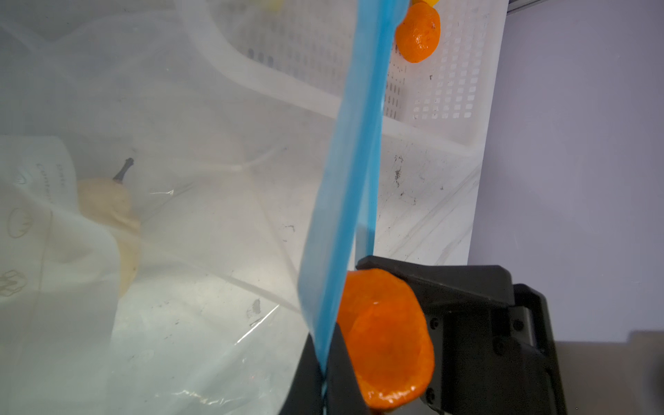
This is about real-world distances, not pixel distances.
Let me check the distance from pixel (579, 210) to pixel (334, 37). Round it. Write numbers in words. Sixty-two centimetres
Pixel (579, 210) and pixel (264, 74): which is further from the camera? Pixel (579, 210)
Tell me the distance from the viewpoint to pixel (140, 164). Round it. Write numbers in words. Eighteen centimetres
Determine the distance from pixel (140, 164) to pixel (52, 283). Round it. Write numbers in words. Ten centimetres
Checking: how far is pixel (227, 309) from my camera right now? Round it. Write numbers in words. Twenty-five centimetres
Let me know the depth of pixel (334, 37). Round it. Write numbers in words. Twenty-six centimetres
